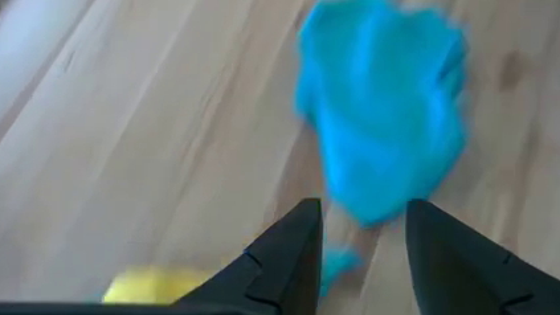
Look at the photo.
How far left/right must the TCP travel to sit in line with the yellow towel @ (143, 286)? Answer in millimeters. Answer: left by 125 millimeters
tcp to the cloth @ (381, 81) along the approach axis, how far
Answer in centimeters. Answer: roughly 24.3 centimeters
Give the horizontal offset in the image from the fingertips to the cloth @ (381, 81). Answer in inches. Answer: right by 1.2 inches
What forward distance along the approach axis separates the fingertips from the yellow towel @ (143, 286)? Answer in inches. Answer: roughly 4.7 inches
